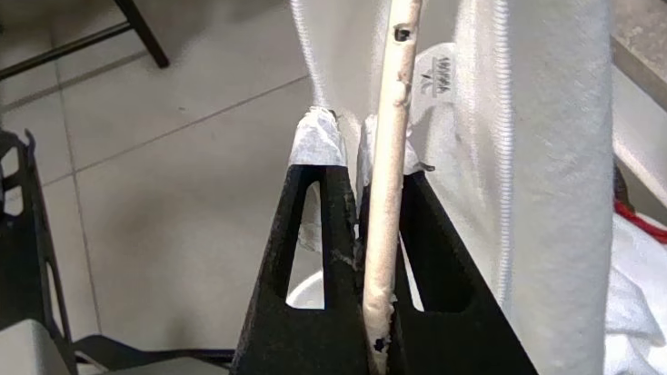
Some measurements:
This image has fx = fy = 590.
depth difference (the spot at pixel (83, 64) farther than the spot at pixel (256, 162)): 26.3 centimetres.
depth difference (the spot at pixel (163, 101) farther than the spot at pixel (651, 227)): 71.2 centimetres.
depth difference (the spot at pixel (177, 163) farther than the spot at pixel (632, 50)): 41.4 centimetres.
range to the spot at pixel (98, 135): 125.4 centimetres.
straight-line distance the spot at pixel (83, 64) to the spot at pixel (651, 227): 127.5 centimetres.
the spot at pixel (632, 50) ↔ the spot at pixel (163, 101) distance: 91.4 centimetres.
straight-line distance the spot at pixel (177, 163) to the spot at pixel (256, 162): 16.9 centimetres.
